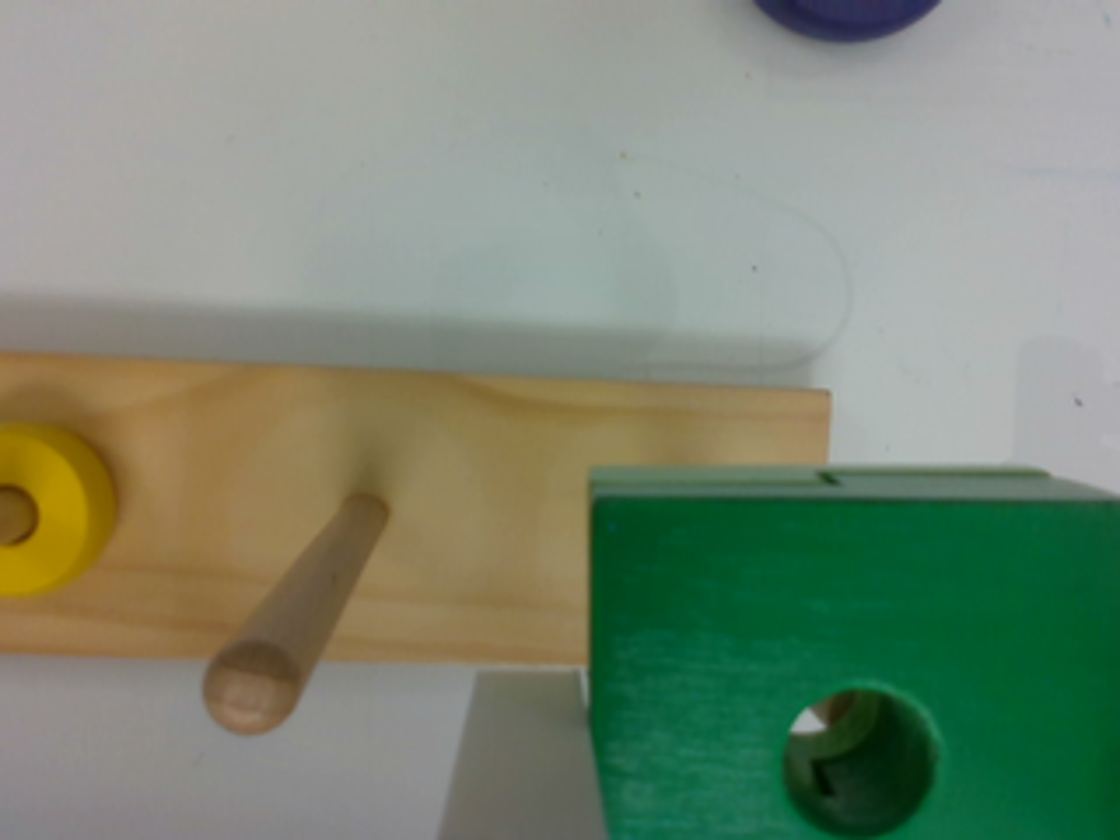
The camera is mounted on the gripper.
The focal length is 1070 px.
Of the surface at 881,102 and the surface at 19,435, the surface at 881,102 is lower.
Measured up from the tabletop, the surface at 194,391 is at 21 millimeters.
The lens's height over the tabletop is 336 millimeters.
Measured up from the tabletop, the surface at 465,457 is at 21 millimeters.
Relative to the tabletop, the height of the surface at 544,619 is 21 millimeters.
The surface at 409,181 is 0 millimeters above the tabletop.
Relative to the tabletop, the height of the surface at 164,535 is 21 millimeters.
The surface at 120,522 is 21 millimeters above the tabletop.
